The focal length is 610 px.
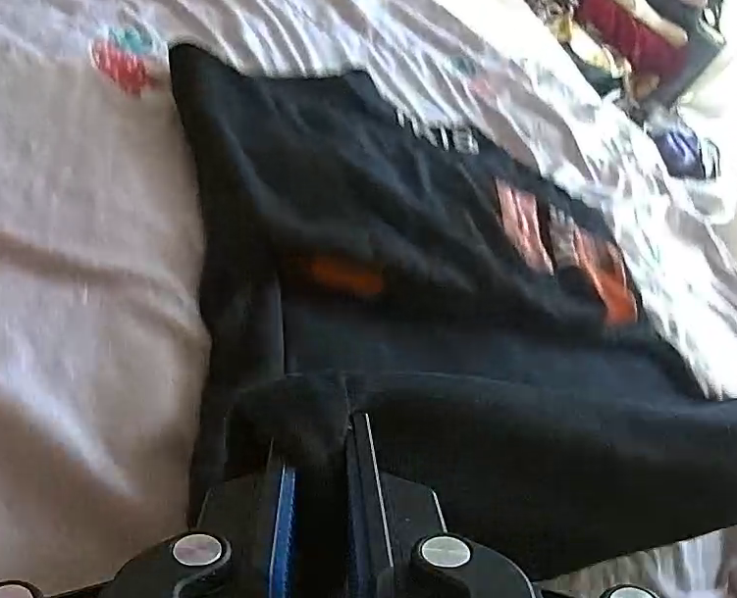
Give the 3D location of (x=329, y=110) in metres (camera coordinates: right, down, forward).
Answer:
(-0.025, -0.124, 0.382)

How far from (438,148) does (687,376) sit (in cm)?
26.8

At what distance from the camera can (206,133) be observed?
11.18 inches

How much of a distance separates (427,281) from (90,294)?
16.5 cm

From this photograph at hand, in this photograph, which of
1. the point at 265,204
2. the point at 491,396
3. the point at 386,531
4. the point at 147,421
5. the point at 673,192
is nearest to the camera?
the point at 386,531

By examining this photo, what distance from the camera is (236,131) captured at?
298 millimetres

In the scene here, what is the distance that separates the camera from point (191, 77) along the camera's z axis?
0.296 metres

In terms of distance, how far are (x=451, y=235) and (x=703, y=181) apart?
167.1 centimetres

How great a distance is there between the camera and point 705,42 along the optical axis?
5.940 feet

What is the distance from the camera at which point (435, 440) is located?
13.3cm

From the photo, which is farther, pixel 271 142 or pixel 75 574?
pixel 271 142

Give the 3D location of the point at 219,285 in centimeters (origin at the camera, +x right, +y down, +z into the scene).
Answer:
(-6.1, -0.5, 24.3)

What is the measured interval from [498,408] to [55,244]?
17.5 cm

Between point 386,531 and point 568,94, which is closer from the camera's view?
point 386,531

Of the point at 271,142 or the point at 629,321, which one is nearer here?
the point at 271,142

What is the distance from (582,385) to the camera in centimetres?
35.1

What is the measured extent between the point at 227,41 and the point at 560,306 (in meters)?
0.284

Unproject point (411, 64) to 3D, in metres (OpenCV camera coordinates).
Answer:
(0.043, -0.221, 0.540)

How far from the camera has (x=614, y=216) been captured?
59.3 cm

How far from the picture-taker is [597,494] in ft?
0.439

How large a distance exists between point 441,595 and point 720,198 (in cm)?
191.7

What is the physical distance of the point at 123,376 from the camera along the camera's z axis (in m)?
0.195

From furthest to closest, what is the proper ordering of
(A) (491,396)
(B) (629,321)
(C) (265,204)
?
(B) (629,321) → (C) (265,204) → (A) (491,396)
